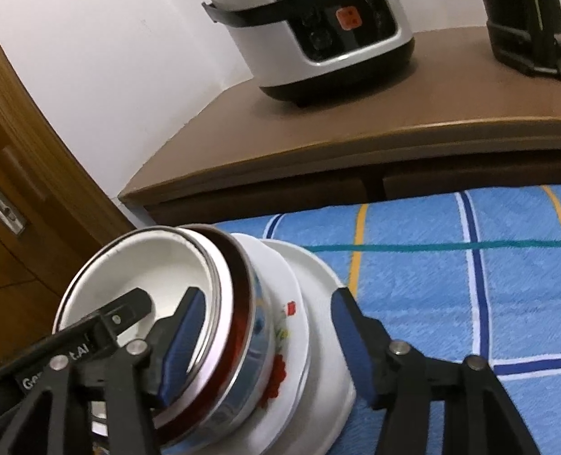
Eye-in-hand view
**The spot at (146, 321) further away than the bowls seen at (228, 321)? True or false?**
true

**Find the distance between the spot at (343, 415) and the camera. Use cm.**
Roughly 10.8 centimetres.

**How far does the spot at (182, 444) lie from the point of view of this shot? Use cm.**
I'd say 7.2 centimetres.

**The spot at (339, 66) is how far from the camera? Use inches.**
Maybe 8.8 inches.

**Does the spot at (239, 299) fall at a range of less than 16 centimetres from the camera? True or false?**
true

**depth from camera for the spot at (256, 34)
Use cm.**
Close to 22.1 centimetres.

